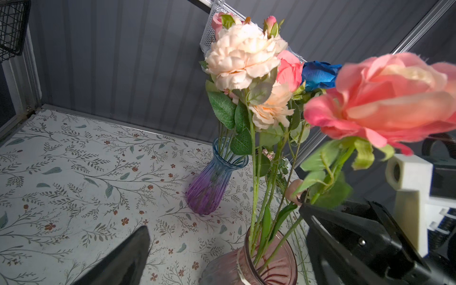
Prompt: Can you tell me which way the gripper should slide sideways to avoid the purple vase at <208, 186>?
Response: right

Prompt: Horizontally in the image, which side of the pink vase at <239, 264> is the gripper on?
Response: left

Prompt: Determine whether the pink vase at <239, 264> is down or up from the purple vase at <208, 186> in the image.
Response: down

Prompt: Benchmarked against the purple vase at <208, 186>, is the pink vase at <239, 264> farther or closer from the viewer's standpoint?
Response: closer

